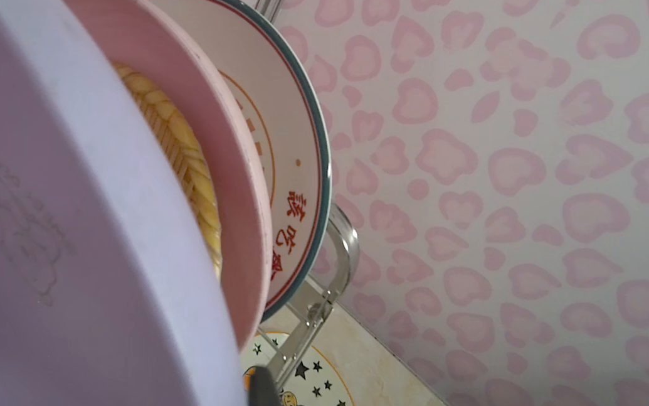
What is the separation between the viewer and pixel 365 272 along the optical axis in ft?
2.858

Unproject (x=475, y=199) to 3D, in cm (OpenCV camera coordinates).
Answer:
(22.9, -1.1, 74.0)

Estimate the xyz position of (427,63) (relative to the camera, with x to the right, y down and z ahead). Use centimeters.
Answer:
(15.2, -20.6, 68.2)

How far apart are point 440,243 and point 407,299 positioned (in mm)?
128

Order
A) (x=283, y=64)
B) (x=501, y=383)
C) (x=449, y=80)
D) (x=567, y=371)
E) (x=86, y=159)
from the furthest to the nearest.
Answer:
(x=501, y=383) > (x=567, y=371) > (x=449, y=80) > (x=283, y=64) > (x=86, y=159)

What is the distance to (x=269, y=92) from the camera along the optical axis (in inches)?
8.63

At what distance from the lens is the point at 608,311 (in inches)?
28.80

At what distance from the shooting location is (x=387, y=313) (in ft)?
2.899

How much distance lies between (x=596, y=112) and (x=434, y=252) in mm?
303

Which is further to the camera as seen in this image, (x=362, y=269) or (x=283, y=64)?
(x=362, y=269)

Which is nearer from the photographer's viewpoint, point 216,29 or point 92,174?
point 92,174

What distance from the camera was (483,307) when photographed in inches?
31.62

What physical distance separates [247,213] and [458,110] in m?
0.596

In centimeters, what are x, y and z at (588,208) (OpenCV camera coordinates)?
(35.6, -0.1, 68.8)

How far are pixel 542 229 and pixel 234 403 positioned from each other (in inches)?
28.63

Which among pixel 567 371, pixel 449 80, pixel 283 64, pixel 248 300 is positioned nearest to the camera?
pixel 248 300

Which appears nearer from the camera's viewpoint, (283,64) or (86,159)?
(86,159)

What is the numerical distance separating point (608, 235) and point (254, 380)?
0.720 m

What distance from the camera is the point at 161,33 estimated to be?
15.0cm

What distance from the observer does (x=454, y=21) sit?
0.646 metres

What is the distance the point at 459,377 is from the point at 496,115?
457 mm

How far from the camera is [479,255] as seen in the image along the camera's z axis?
773 mm

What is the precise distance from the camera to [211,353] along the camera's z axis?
6.6 cm
